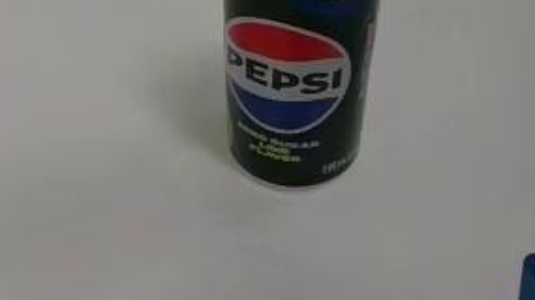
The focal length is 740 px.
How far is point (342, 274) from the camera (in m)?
0.25
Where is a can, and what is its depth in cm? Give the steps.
Pixel: (303, 29)
Edges: (224, 29), (374, 29)
Size in the image = 374 - 224 = 150 px
Real size ≈ 4.9 cm
Depth = focal length * real size / size in the image = 740 * 4.9 / 150 = 24.2 cm
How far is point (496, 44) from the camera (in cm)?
33.8
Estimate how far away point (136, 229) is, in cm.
26.2
